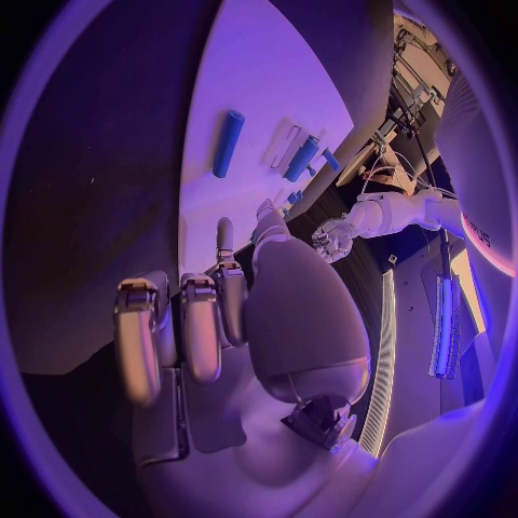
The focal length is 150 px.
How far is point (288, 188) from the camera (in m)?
0.30
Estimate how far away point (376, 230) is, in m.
0.34
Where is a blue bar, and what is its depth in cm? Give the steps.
Location: (228, 144)
Edge pixels: (215, 176), (237, 112)
Apparent size = √((237 − 215)² + (176 − 112)²) = 68 px
True size ≈ 4.9 cm
Distance from the camera = focal length × true size / apparent size = 150 × 4.9 / 68 = 10.8 cm
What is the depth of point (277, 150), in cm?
15.8
